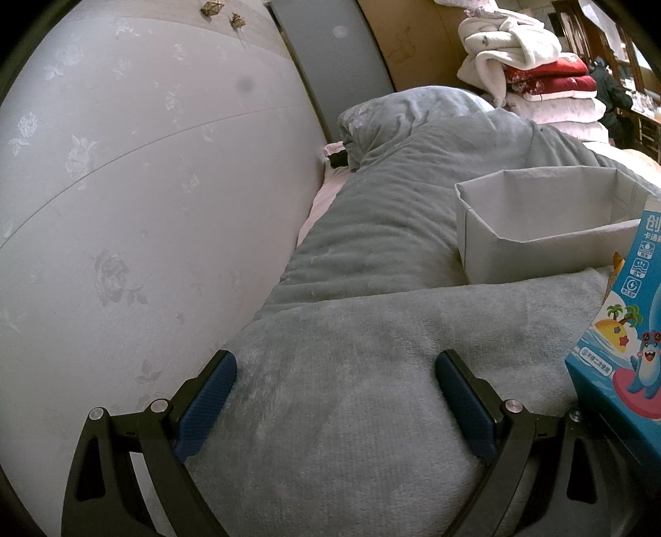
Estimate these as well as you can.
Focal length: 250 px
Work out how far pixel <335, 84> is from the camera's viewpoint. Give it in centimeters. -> 102
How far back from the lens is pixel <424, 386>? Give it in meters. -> 0.10
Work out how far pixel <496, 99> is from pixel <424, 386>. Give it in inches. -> 41
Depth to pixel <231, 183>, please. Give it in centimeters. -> 40
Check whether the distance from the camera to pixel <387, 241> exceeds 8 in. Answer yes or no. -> yes
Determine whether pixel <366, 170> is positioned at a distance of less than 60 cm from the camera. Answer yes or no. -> yes
